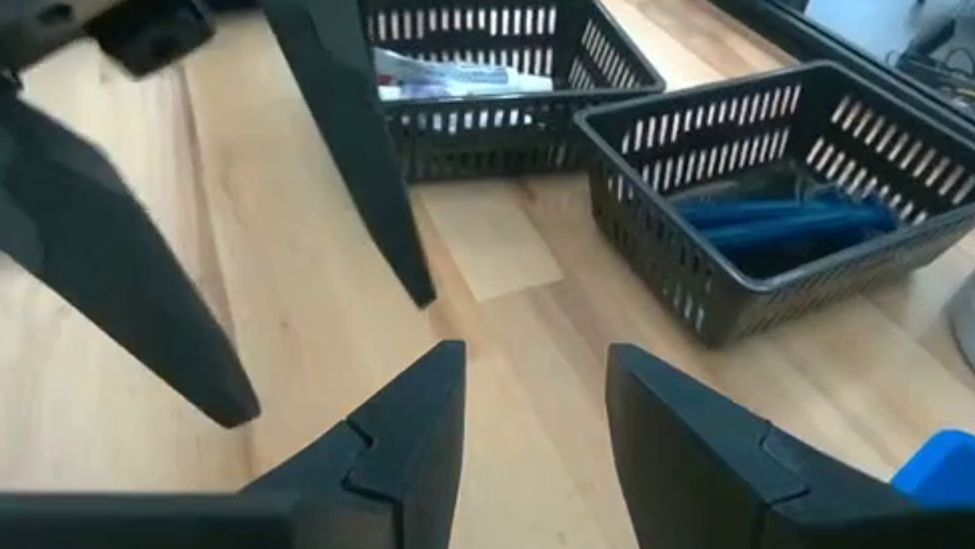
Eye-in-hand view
In the wrist camera frame, the gripper points at the blue basket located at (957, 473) by going down.
Ignoring sideways offset, the blue basket is ahead of the fingertips along the gripper's axis by 1.5 inches.
For alignment with the blue basket, the direction of travel is right.
